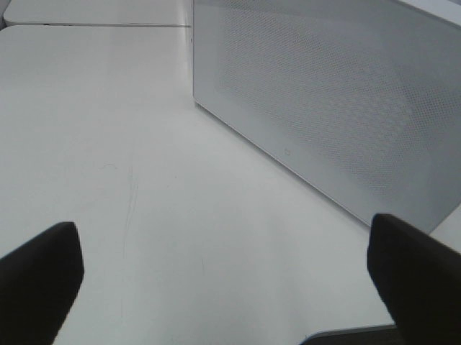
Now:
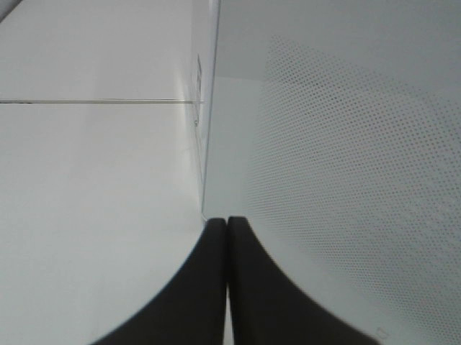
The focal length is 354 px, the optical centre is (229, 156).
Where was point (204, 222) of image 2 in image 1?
[195, 102]
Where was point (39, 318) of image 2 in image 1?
[97, 148]
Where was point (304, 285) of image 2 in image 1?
[251, 134]
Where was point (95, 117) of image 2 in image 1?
[119, 36]
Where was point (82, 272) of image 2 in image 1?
[120, 128]
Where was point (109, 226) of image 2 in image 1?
[134, 105]
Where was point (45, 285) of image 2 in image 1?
[99, 133]
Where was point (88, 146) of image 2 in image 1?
[116, 56]
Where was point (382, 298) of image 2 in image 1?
[285, 130]
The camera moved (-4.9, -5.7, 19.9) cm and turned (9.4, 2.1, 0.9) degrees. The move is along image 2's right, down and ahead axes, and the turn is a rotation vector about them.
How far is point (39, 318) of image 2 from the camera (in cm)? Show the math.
Same point in image 1: (97, 148)
Lens distortion: small
With the camera's turn undone = (97, 148) rotated by (-9.4, -2.1, -0.9) degrees = (81, 209)
Parallax in y = 209 - 318 = -109 px
Pixels from centre = 209 - 156 = 53 px
Depth = (focal length * move down - pixels from centre * move ahead) / parallax = (354 * (-5.7) - 53 * 19.9) / (-109) = (-2017.8 - 1054.7) / (-109) = -3072.5 / (-109) = 28.2 cm
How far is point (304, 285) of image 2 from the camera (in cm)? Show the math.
Same point in image 1: (251, 134)
Lens distortion: small
With the camera's turn undone = (251, 134) rotated by (-9.4, -2.1, -0.9) degrees = (238, 192)
Parallax in y = 192 - 285 = -93 px
Pixels from centre = 192 - 156 = 36 px
Depth = (focal length * move down - pixels from centre * move ahead) / parallax = (354 * (-5.7) - 36 * 19.9) / (-93) = (-2017.8 - 716.4) / (-93) = -2734.2 / (-93) = 29.4 cm
